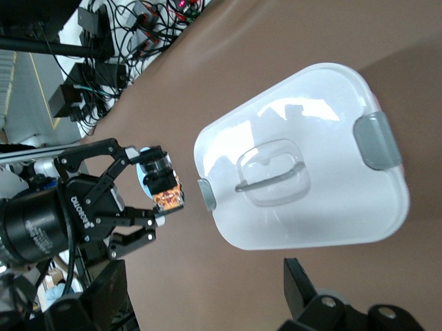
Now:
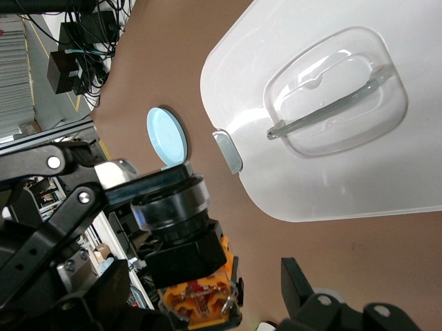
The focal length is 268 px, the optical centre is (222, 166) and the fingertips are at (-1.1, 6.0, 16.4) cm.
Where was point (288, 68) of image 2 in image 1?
[252, 150]
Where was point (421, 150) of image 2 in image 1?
[317, 210]
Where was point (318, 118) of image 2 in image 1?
[266, 183]
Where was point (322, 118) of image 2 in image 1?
[268, 184]
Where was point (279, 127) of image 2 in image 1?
[243, 184]
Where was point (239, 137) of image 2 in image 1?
[216, 186]
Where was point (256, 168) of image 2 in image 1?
[225, 209]
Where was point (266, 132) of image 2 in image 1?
[235, 187]
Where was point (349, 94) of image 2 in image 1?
[283, 173]
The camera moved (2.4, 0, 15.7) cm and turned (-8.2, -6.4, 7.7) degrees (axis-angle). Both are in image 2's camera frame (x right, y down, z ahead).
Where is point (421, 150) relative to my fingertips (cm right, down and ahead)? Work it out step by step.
Same point in image 1: (317, 210)
Lens distortion: small
Corrected for the turn = (317, 210) rotated by (8.2, 6.4, -7.7) degrees = (354, 157)
Parallax in x = 354 - 421 = -67 px
Pixels from centre = 354 - 222 = 132 px
Depth = (focal length × move right - pixels from centre × move ahead) / parallax = (268 × 2.4 - 132 × 15.7) / (-67) = (643.2 - 2072.4) / (-67) = -1429.2 / (-67) = 21.3 cm
Right of the camera ≈ 16.0 cm
Down from the camera ≈ -1.3 cm
From the fingertips = (right, down, depth) - fingertips = (16.0, -1.3, 21.3) - (-1.1, 6.0, 16.4) = (17.1, -7.3, 4.9) cm
Between the fingers? no
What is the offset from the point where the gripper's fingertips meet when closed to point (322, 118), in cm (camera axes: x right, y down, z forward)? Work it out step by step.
Same point in image 1: (268, 184)
Lens distortion: small
Corrected for the turn = (268, 184) rotated by (8.2, 6.4, -7.7) degrees = (299, 137)
Parallax in x = 299 - 322 = -23 px
Pixels from centre = 299 - 222 = 77 px
Depth = (focal length × move right - pixels from centre × move ahead) / parallax = (268 × 2.4 - 77 × 15.7) / (-23) = (643.2 - 1208.9) / (-23) = -565.7 / (-23) = 24.6 cm
Right of the camera = (x - centre x) × depth / focal length = (322 - 222) × 24.6 / 268 = 9.2 cm
Down from the camera = (y - centre y) × depth / focal length = (118 - 166) × 24.6 / 268 = -4.4 cm
From the fingertips = (right, down, depth) - fingertips = (9.2, -4.4, 24.6) - (-1.1, 6.0, 16.4) = (10.3, -10.4, 8.2) cm
Between the fingers? no
